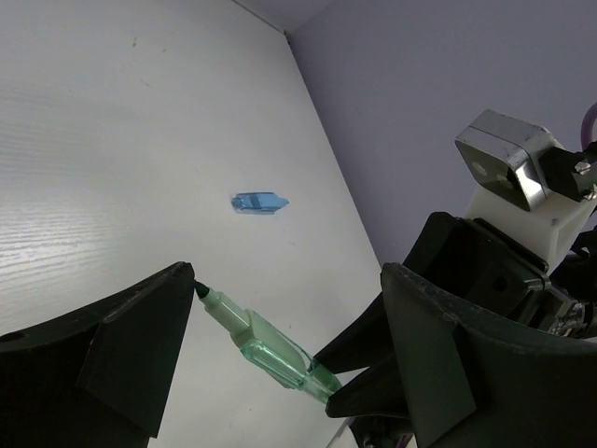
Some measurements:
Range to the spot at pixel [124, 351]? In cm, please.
Looks like 9.2 centimetres.
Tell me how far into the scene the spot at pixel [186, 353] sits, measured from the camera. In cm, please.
31.5 centimetres, roughly.
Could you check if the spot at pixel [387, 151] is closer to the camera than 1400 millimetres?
Yes.
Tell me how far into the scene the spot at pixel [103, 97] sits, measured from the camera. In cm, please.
The camera is 34.2 centimetres from the spot at pixel [103, 97].
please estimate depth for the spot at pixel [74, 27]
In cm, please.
The depth is 34.4 centimetres.
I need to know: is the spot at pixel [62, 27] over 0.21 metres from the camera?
Yes.
